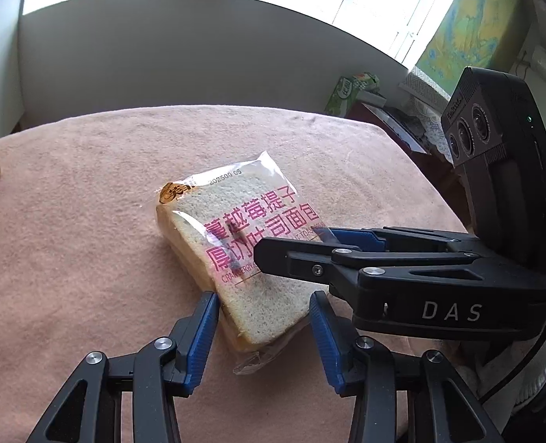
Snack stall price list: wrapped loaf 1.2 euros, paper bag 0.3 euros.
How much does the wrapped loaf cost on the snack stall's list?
1.2 euros

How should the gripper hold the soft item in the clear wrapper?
Gently, without squashing it

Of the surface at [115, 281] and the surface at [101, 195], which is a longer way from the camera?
the surface at [101, 195]

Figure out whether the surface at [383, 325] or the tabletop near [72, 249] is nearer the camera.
the surface at [383, 325]

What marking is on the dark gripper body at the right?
The white letters DAS

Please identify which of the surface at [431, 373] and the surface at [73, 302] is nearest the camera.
the surface at [431, 373]

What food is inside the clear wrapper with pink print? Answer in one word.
Bread

